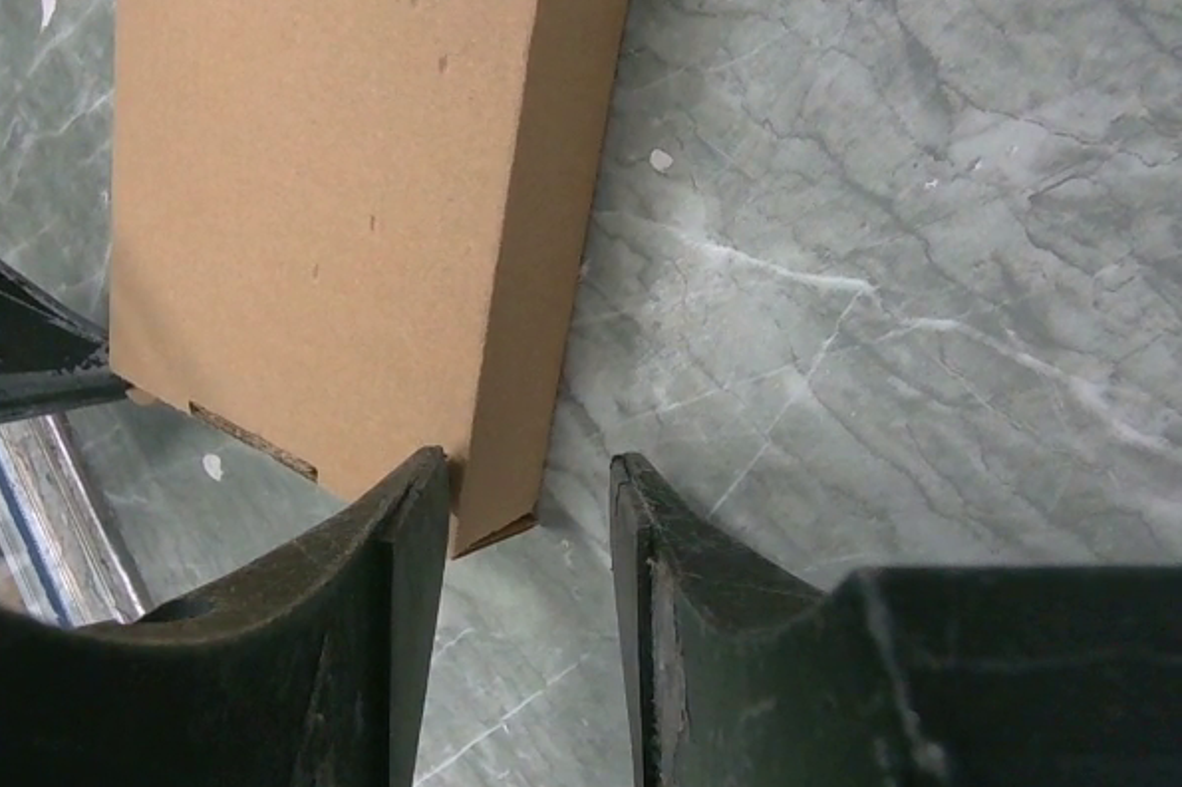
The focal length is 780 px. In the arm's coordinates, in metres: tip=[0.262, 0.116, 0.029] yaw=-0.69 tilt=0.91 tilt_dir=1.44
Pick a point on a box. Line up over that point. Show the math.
Box: pixel (328, 177)
Spot straight below the gripper: (604, 436)
Offset right in the image ≈ -0.045 m
Offset up in the image ≈ 0.053 m
Image right, in the arm's axes = (cos(yaw), sin(yaw)) = (cos(-0.69), sin(-0.69)) = (0.771, -0.637)
Image up, in the arm's axes = (-sin(yaw), cos(yaw)) = (0.637, 0.771)
Move = offset right × image right + offset up × image up = -0.045 × (0.771, -0.637) + 0.053 × (0.637, 0.771) = (-0.001, 0.070) m
New position = tip + move = (0.262, 0.116) + (-0.001, 0.070) = (0.261, 0.186) m
Length of the move = √((-0.001)² + 0.070²) = 0.070 m
Lined up before moving (within 0.02 m)? 0.070 ≥ 0.02, so no
